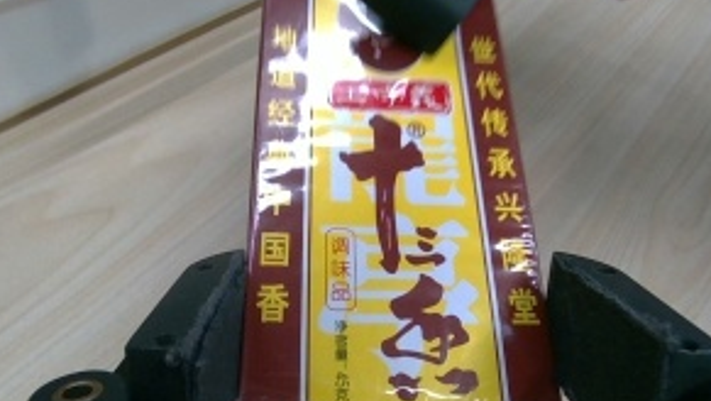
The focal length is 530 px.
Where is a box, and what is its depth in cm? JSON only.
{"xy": [397, 311], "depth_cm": 8.6}
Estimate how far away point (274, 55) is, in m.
0.106
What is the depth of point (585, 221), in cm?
21.1
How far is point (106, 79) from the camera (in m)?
0.226
